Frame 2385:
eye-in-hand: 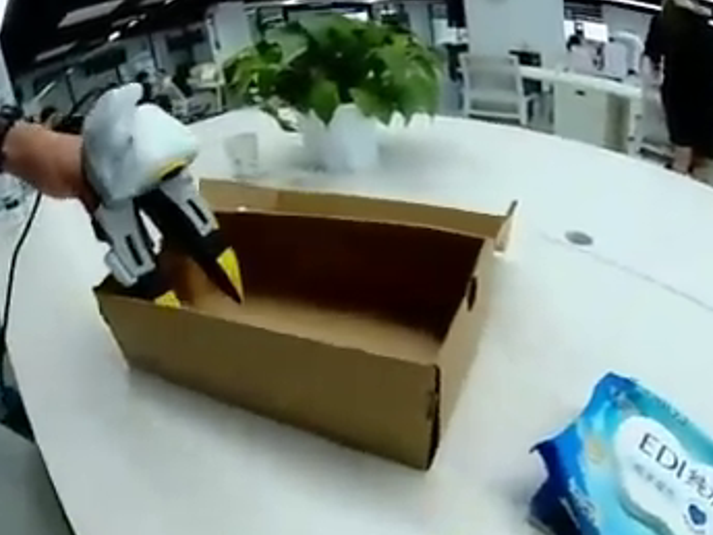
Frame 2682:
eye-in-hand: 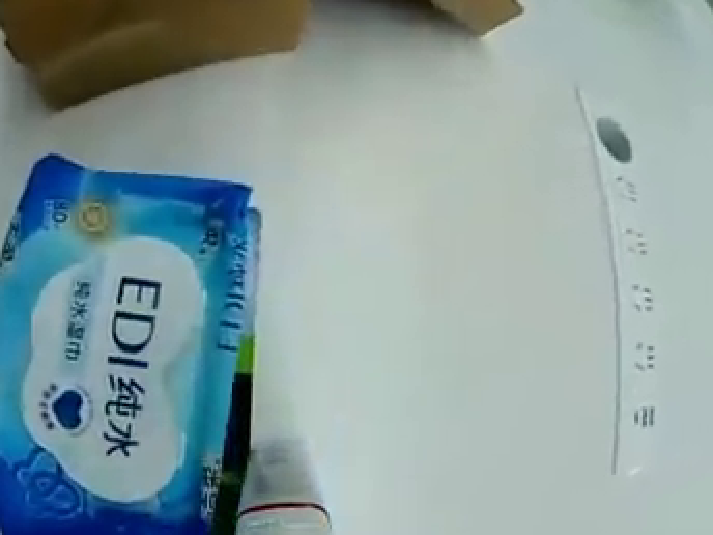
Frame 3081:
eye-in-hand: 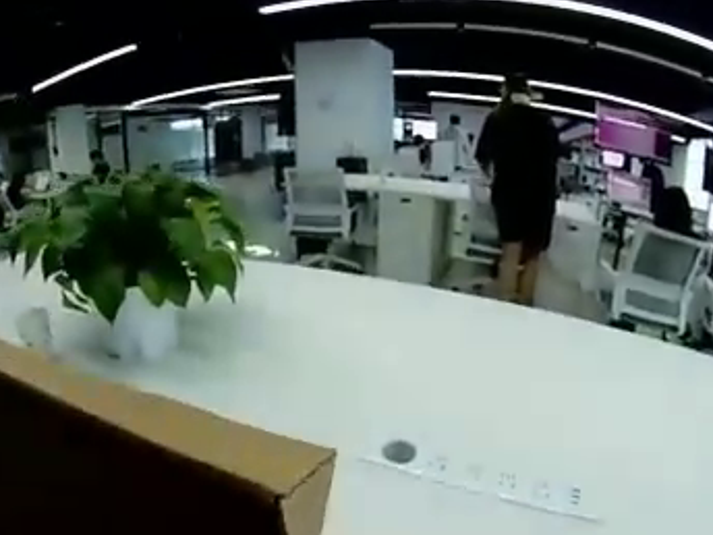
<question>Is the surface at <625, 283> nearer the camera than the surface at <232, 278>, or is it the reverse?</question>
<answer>The surface at <232, 278>.</answer>
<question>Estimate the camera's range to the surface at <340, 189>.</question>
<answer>3336 millimetres.</answer>
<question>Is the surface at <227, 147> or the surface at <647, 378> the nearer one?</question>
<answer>The surface at <647, 378>.</answer>
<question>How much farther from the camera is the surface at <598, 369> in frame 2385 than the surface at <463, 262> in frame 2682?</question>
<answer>80 millimetres.</answer>
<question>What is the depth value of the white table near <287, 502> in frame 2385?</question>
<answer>238 millimetres.</answer>
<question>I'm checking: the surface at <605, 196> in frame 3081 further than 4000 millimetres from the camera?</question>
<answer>No.</answer>
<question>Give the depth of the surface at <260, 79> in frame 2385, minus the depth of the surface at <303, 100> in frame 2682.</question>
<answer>462 millimetres.</answer>
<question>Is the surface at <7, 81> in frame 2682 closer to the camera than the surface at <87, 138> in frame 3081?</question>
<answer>Yes.</answer>
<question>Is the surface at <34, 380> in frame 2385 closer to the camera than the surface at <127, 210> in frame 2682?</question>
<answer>No.</answer>
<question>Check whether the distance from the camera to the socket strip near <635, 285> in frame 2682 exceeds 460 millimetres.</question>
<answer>No.</answer>
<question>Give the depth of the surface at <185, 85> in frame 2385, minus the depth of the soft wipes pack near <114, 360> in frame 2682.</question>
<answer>5383 millimetres.</answer>
